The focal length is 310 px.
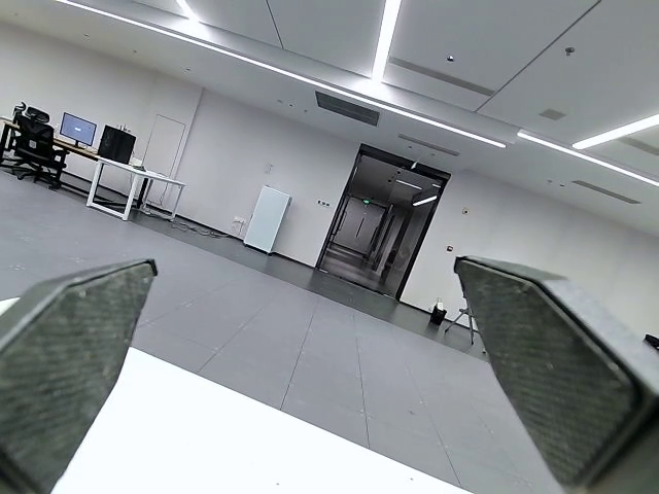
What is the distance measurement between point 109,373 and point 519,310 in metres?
0.094

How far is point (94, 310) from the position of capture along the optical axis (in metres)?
0.068

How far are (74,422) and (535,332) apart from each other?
9.5cm

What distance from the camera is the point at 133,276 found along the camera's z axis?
0.082m

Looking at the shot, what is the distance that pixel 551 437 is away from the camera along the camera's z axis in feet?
0.201

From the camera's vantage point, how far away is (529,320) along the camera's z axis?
2.57 inches

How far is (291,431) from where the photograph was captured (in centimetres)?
41.2

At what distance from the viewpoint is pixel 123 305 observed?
0.255ft

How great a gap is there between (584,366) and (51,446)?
0.096m

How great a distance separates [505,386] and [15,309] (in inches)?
4.01

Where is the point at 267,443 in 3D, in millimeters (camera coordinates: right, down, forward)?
(-66, 229, 381)

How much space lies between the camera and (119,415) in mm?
345

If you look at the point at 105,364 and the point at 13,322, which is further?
the point at 105,364

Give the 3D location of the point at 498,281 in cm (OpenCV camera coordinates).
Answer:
(4.2, 0.6, 7.4)

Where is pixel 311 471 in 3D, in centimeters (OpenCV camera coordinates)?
(-1.2, 25.1, 36.2)

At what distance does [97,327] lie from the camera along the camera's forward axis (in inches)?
2.70

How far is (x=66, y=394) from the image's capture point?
60 millimetres

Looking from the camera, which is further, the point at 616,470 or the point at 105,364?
the point at 105,364

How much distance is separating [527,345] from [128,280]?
9.5 centimetres
